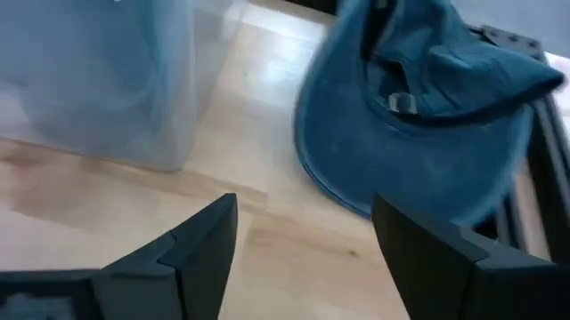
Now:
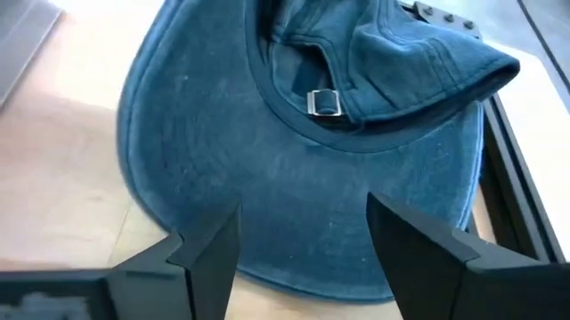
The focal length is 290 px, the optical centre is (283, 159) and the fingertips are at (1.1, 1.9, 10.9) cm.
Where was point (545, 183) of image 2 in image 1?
out of view
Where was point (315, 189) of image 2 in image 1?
[395, 160]
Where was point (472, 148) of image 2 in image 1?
[517, 137]
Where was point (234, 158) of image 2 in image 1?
[344, 134]
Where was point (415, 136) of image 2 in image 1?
[472, 129]
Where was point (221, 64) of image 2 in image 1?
[342, 74]
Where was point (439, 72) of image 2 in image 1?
[495, 83]
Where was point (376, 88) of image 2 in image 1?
[443, 94]
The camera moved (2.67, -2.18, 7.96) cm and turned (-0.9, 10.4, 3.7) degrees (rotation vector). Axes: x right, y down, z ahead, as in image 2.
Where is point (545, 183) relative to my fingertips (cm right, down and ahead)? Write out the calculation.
Match in image 1: out of view, so can't triangulate
Depth by eye ≈ 21.3 cm
Right of the camera ≈ 19.5 cm
Down from the camera ≈ 1.8 cm
Offset = (right, down, depth) − fingertips = (19.5, 1.8, 21.3) − (1.1, 1.9, 10.9) = (18.4, -0.1, 10.4) cm
Between the fingers? no
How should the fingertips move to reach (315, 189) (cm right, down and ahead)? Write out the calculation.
Match in image 1: (395, 160)
Lens distortion: small
With the camera's turn undone = (395, 160) rotated by (0.9, -10.4, -3.7) degrees = (338, 150)
Disparity in y = 150 − 189 = -39 px
Pixels from centre = 150 − 159 = -9 px
Depth = (focal length × move down − pixels from centre × move ahead) ÷ disparity = (290 × (-2.18) − (-9) × 7.96) ÷ (-39) = (-632.2 − (-71.64)) ÷ (-39) = -560.56 ÷ (-39) = 14.4 cm
Right of the camera = (x − centre x) × depth ÷ focal length = (315 − 283) × 14.4 ÷ 290 = 1.6 cm
Down from the camera = (y − centre y) × depth ÷ focal length = (189 − 159) × 14.4 ÷ 290 = 1.5 cm
Offset = (right, down, depth) − fingertips = (1.6, 1.5, 14.4) − (1.1, 1.9, 10.9) = (0.5, -0.4, 3.5) cm
Between the fingers? no
